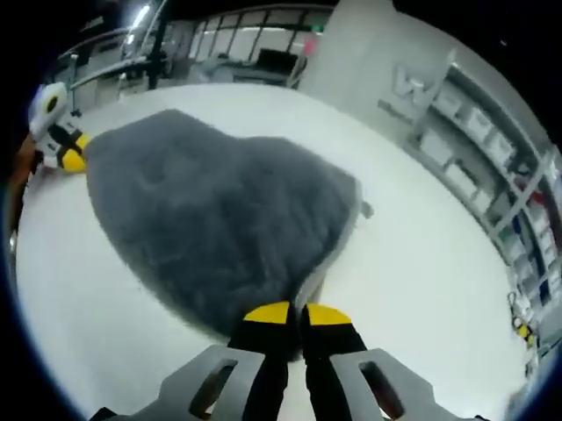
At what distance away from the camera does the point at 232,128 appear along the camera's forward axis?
0.959 ft

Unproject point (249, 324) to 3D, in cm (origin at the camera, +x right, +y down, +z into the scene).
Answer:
(-2.0, 5.0, 7.6)

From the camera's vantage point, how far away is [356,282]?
6.28 inches

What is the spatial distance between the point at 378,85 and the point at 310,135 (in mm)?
2345

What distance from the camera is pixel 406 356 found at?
11.4 cm

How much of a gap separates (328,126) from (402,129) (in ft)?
6.914

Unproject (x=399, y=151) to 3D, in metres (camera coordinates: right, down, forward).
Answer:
(0.461, -0.292, 0.680)

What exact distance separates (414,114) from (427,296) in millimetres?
2484

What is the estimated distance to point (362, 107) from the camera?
2068 mm

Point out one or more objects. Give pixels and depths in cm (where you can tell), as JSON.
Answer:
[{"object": "white table", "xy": [421, 289], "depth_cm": 17.9}, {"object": "towel", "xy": [219, 227]}]

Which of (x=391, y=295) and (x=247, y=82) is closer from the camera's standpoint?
(x=391, y=295)

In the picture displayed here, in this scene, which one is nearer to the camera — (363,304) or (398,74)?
(363,304)

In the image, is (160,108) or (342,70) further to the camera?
(342,70)

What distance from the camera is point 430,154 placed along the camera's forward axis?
1.583m

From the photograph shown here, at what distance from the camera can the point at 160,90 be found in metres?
0.393

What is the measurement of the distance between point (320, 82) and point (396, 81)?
107.3cm

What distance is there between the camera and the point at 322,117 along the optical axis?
1.831ft

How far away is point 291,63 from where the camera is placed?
2488 millimetres
